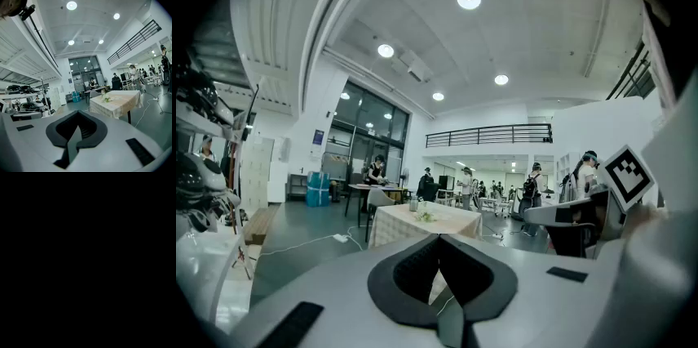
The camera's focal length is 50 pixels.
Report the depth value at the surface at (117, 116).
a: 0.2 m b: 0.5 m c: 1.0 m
b: 0.5 m
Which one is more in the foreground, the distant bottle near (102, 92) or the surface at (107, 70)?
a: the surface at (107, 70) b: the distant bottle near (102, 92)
b: the distant bottle near (102, 92)
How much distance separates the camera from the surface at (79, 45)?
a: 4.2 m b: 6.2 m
a: 4.2 m
